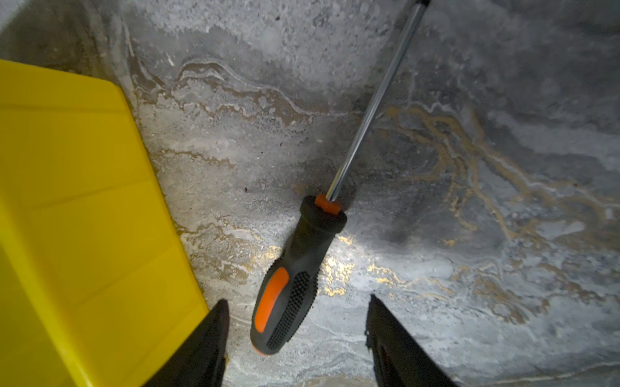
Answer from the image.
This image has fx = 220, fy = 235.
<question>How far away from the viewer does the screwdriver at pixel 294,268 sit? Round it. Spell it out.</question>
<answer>Eleven centimetres</answer>
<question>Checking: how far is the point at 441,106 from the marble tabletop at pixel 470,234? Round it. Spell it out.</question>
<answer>Six centimetres</answer>
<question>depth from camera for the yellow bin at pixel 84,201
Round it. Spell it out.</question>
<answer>Eleven centimetres</answer>
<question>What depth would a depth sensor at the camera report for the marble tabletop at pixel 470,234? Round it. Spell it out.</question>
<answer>Eleven centimetres</answer>
